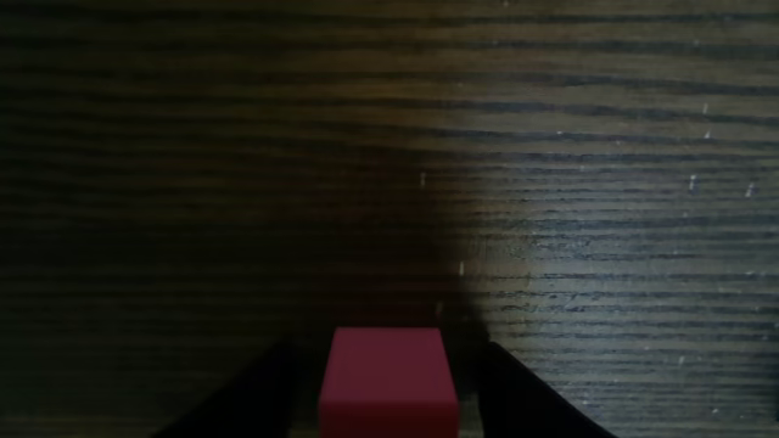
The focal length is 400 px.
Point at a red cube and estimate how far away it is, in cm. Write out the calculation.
Location: (387, 397)
Edge pixels: (324, 382), (452, 382)
Size in pixels = 452 - 324 = 128 px
Real size ~ 2.4 cm
Distance from the camera = focal length * real size / size in pixels = 400 * 2.4 / 128 = 7.5 cm
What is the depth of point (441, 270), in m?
0.093
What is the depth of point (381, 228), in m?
0.091
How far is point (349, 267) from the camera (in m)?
0.093
